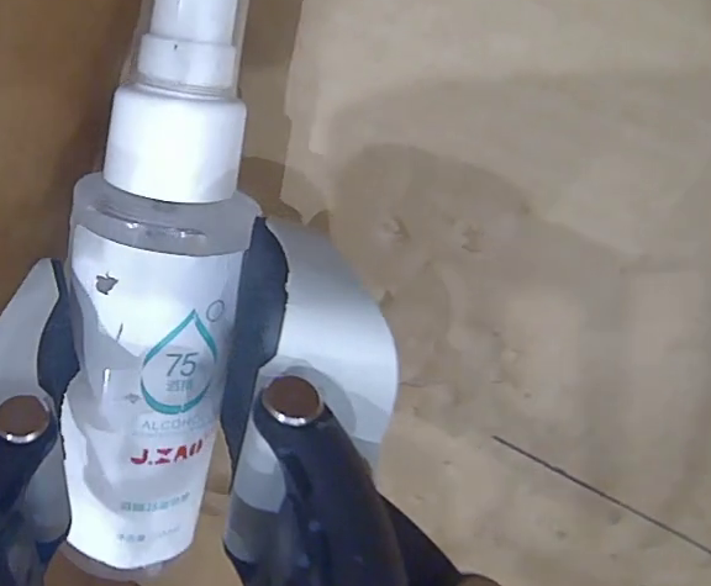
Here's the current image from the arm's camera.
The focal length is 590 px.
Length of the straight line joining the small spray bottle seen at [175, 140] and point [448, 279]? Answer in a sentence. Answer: The small spray bottle seen at [175, 140] and point [448, 279] sit about 6.5 cm from each other.
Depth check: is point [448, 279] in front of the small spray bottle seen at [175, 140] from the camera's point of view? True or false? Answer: false
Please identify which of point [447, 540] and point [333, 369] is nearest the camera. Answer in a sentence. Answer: In the depth comparison of point [447, 540] and point [333, 369], the closer one is point [333, 369].
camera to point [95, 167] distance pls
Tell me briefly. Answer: The camera is separated from point [95, 167] by 13.4 cm.
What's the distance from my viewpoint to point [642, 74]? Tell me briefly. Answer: By my estimate, point [642, 74] is 11.8 cm from the camera.
